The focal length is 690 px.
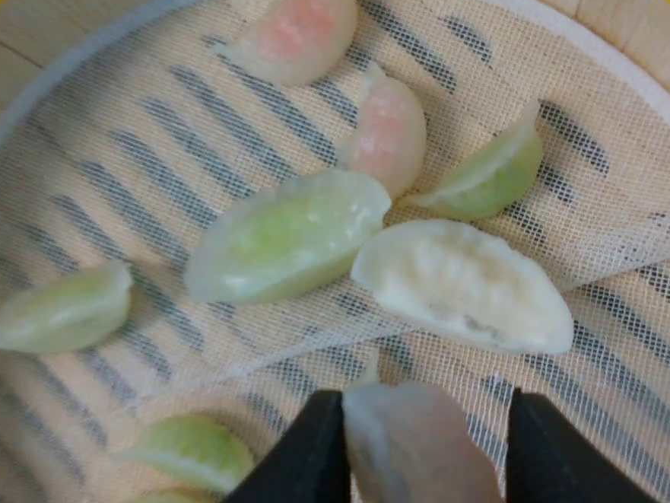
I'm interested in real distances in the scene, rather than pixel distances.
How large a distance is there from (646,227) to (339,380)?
0.10 metres

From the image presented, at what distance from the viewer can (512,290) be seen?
7.37 inches

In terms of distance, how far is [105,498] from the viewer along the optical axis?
208 millimetres

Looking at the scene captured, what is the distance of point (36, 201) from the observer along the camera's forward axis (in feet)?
0.71

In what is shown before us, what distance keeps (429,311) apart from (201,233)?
73 mm

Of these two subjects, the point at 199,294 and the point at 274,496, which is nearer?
the point at 274,496

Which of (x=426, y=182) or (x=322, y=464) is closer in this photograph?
(x=322, y=464)

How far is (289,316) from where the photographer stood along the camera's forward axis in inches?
8.12

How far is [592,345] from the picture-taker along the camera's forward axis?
7.68 inches

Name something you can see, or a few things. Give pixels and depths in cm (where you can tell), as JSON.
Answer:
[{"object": "white dumpling", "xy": [462, 284], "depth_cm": 18.8}, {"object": "pale cream dumpling", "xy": [421, 451]}]

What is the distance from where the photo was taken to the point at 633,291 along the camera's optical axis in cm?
19.5

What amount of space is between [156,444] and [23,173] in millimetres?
92

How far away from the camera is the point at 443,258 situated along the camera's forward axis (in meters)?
0.19

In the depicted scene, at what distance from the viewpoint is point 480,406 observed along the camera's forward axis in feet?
0.65

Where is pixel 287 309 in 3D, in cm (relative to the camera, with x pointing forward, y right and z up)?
(20.7, -1.4, -1.7)

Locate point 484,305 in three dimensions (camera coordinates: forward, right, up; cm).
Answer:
(18.6, 4.1, -1.5)

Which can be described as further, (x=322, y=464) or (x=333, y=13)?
(x=333, y=13)

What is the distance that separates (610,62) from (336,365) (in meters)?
0.12
